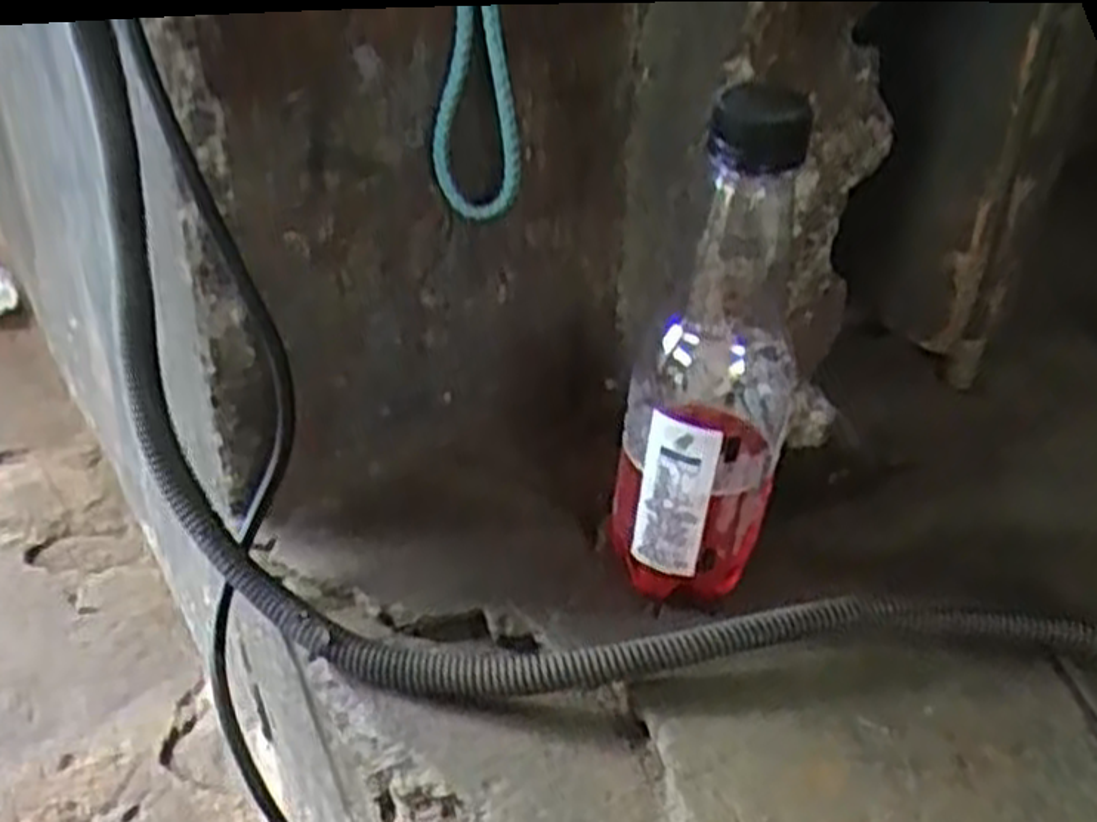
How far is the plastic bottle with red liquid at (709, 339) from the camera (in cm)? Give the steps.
Edge pixels: (786, 86), (659, 598)
Actual size ≈ 18.4 cm
Size in pixels = √((786 − 659)² + (598 − 86)²) = 528 px
Focal length ≈ 1170 px
Depth = focal length × actual size / size in pixels = 1170 × 18.4 / 528 = 40.8 cm
